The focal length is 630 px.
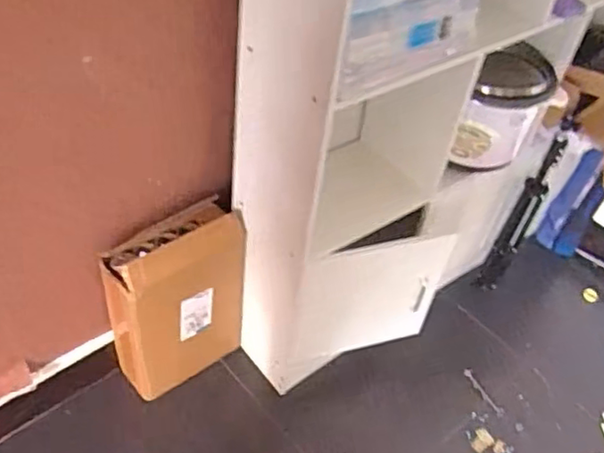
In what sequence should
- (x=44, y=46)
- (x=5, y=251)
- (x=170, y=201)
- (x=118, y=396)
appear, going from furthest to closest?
(x=118, y=396)
(x=170, y=201)
(x=5, y=251)
(x=44, y=46)

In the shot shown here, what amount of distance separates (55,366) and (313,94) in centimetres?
78.3

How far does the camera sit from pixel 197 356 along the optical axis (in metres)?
1.35

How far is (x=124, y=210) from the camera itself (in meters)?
1.14

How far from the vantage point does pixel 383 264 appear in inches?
47.40

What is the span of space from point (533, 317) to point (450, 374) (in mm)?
301

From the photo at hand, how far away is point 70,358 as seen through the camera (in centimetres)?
127.3

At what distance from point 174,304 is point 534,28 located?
2.719ft

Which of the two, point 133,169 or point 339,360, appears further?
point 339,360

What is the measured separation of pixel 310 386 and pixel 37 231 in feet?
2.32

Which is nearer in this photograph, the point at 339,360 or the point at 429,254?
the point at 429,254

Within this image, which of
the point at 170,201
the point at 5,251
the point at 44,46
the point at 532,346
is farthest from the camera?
the point at 532,346

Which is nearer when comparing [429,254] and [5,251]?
[5,251]

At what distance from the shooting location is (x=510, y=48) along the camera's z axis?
111.9cm

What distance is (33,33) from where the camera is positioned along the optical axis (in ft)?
2.82

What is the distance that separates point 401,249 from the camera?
3.920ft

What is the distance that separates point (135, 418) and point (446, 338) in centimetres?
75.6

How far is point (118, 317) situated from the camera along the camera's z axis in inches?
50.20

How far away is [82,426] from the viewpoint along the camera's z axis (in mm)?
1321

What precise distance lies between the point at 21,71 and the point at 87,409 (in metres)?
0.77

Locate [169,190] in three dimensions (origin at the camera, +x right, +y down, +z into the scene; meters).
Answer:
(-0.251, -0.068, 1.177)

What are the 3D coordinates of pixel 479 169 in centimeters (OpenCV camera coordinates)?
(36.1, -11.6, 129.8)

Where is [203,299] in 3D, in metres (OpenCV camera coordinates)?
(-0.196, 0.145, 1.247)
